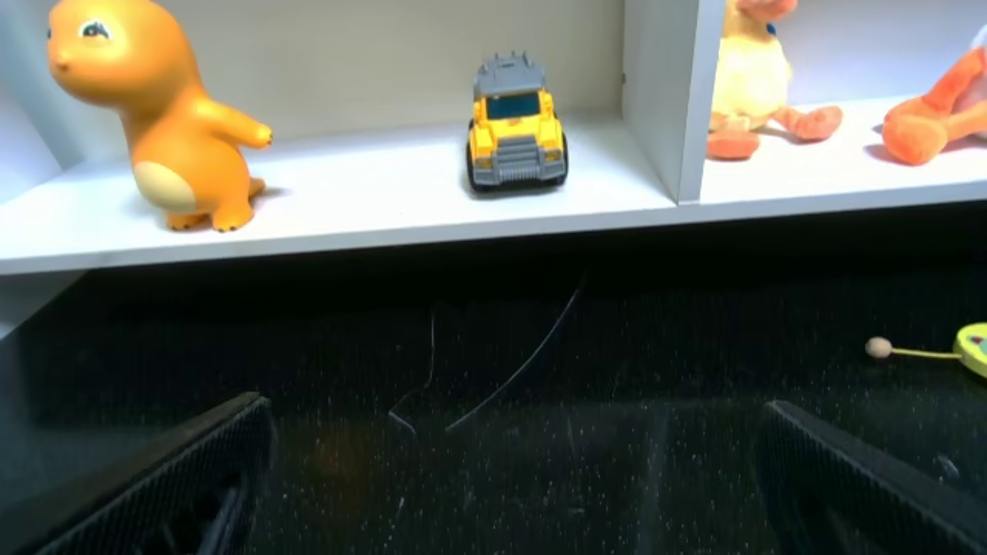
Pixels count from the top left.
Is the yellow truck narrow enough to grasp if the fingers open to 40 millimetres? No.
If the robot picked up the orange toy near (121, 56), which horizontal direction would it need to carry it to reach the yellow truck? Right.
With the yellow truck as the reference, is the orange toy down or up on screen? Up.
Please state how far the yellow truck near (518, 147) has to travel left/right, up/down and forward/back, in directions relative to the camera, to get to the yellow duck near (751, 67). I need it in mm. 159 millimetres to the right, 64 millimetres up, 36 millimetres forward.
